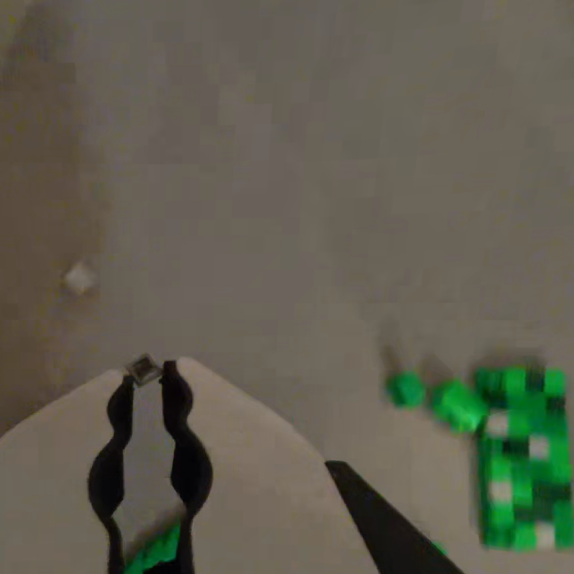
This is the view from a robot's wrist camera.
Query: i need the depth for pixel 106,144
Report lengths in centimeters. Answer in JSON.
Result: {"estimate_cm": 20.4}
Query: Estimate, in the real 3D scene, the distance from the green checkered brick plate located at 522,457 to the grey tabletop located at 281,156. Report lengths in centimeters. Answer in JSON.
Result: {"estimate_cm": 14.2}
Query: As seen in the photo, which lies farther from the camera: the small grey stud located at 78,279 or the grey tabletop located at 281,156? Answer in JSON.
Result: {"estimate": "grey tabletop"}
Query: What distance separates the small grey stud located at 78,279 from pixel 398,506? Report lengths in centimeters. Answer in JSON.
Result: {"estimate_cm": 14.0}
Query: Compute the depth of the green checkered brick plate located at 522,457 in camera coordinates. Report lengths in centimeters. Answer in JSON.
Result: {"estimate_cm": 21.8}
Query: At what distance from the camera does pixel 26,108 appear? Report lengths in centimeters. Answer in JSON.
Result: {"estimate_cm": 19.7}
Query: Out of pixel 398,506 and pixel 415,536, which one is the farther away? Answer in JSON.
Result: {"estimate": "pixel 398,506"}
